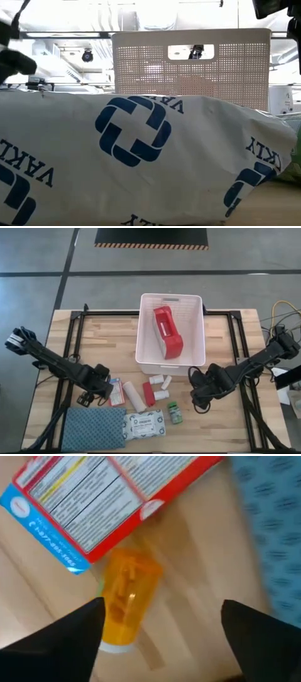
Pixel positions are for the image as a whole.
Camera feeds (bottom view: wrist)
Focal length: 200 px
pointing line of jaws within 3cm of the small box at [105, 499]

Nope.

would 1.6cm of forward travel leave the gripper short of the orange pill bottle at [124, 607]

Yep.

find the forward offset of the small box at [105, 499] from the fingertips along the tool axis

4.2cm.

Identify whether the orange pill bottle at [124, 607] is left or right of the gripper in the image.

Left.

